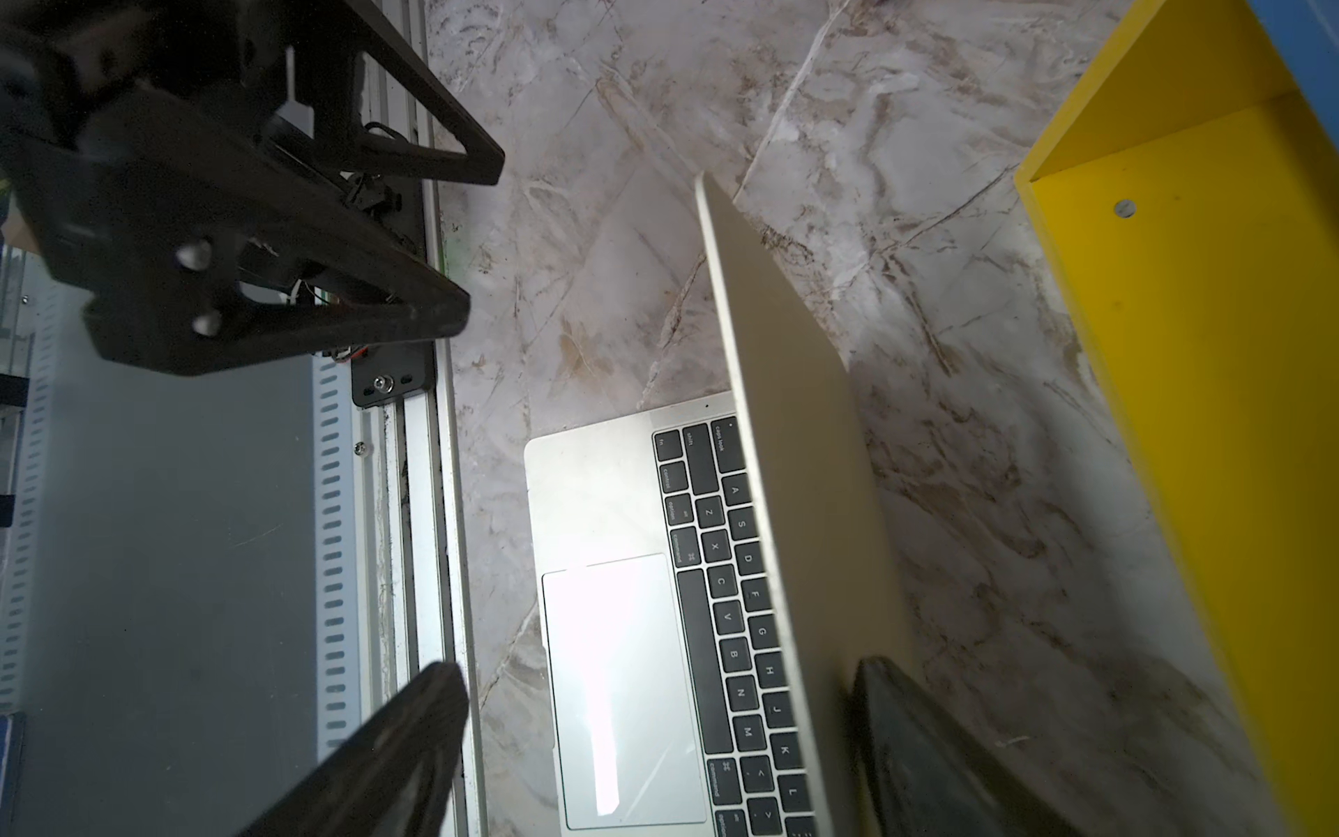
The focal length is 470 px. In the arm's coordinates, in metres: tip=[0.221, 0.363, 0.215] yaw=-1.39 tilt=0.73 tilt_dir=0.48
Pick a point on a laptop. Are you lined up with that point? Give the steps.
Laptop: pixel (722, 594)
Going straight down, the gripper lands at: (744, 586)
Error right in the image ≈ -0.013 m
Error up in the image ≈ -0.005 m
Image right, in the arm's axes = (cos(yaw), sin(yaw)) = (cos(-1.39), sin(-1.39)) = (0.180, -0.984)
Image up, in the arm's axes = (-sin(yaw), cos(yaw)) = (0.984, 0.180)
Move = error right × image right + error up × image up = -0.013 × (0.180, -0.984) + (-0.005) × (0.984, 0.180) = (-0.007, 0.012) m
New position = tip + move = (0.221, 0.363) + (-0.007, 0.012) = (0.214, 0.375) m
Length of the move = √((-0.007)² + 0.012²) = 0.014 m
Lined up (within 0.02 m)? 0.014 < 0.02, so yes
